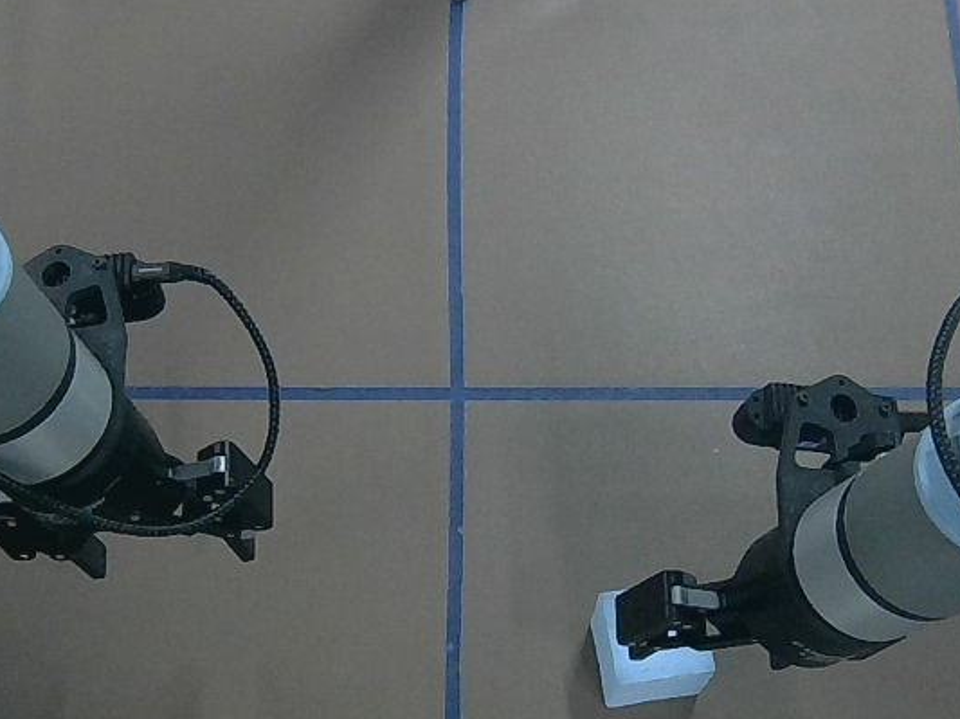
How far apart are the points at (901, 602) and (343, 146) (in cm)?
61.9
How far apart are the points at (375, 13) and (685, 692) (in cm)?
60.5
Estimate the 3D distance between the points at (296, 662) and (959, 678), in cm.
43.6
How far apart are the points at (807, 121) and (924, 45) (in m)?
0.131
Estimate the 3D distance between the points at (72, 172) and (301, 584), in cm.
38.2
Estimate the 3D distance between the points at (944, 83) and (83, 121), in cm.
67.9
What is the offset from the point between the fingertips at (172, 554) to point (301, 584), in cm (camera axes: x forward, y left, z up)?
10.4, -6.2, -2.1
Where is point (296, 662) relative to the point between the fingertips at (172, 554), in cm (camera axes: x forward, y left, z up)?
8.0, -6.2, -7.2
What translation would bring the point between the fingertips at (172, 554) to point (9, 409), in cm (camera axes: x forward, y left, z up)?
-22.3, 1.2, 6.2
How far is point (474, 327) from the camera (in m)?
0.918
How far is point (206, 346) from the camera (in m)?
0.908
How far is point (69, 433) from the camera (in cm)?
56.2
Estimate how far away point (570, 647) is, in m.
0.830
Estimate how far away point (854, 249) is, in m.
0.943
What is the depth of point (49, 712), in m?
0.816
